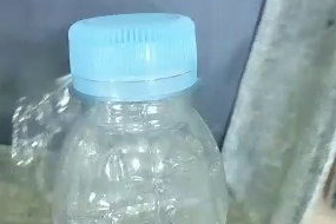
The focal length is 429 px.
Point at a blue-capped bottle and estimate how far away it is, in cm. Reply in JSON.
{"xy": [139, 193], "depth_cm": 9.9}
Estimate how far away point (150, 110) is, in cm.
9.8
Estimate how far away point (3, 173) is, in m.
0.302
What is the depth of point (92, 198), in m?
0.103
